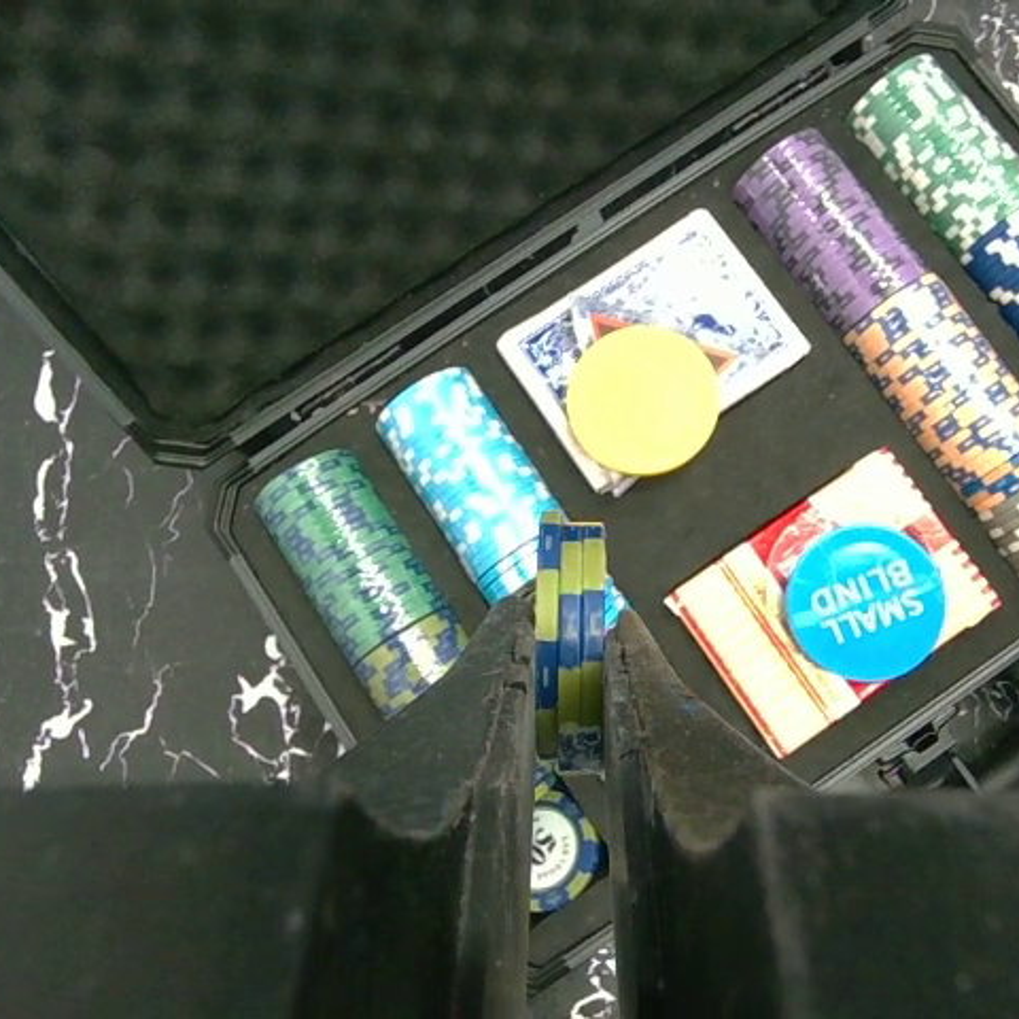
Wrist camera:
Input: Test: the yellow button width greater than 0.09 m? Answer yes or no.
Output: No
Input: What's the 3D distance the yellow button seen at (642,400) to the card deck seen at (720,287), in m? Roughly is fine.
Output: Looks like 0.05 m.
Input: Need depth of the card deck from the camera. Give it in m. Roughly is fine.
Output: Somewhere near 0.32 m.
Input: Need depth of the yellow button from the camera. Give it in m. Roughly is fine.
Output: The yellow button sits about 0.30 m away.
